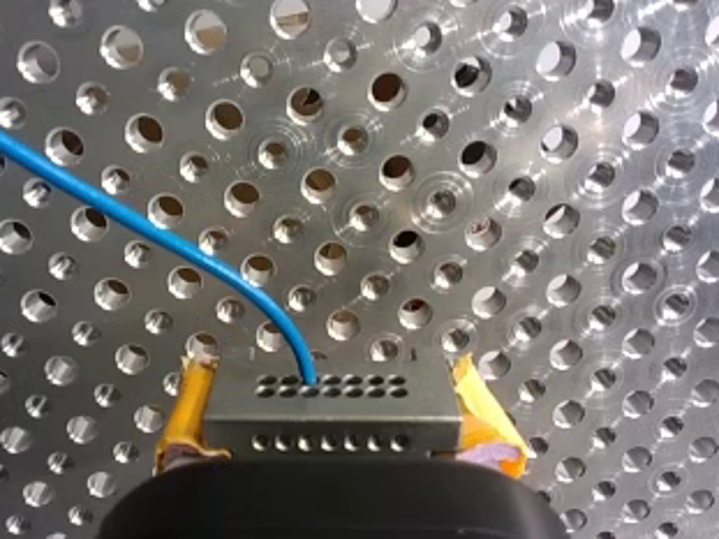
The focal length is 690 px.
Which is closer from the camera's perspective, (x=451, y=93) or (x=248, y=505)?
(x=248, y=505)

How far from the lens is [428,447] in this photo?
0.11 meters

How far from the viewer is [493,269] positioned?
19.0cm

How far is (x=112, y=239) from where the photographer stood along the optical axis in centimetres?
17.9

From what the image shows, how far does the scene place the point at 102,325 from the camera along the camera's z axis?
0.615 ft

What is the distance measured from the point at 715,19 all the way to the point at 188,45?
0.12 metres

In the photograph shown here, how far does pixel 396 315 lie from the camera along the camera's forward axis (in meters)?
0.19

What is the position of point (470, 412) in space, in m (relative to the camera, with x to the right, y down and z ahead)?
(0.019, 0.024, 0.119)

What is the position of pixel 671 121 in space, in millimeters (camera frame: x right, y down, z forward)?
(77, -36, 179)

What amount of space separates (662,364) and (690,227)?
4.1 centimetres

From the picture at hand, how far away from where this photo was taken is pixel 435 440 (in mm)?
110

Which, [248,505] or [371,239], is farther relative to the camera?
[371,239]

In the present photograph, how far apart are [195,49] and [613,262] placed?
0.12 meters

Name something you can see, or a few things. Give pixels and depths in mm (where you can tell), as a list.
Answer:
- thin blue cable [68,188]
- grey multi-hole connector [334,410]: 110 mm
- perforated metal bench [588,223]: 187 mm

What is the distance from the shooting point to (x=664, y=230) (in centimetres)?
18.9

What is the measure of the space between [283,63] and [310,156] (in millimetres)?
23

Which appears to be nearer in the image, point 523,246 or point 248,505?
point 248,505

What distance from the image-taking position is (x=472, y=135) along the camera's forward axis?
6.94 inches
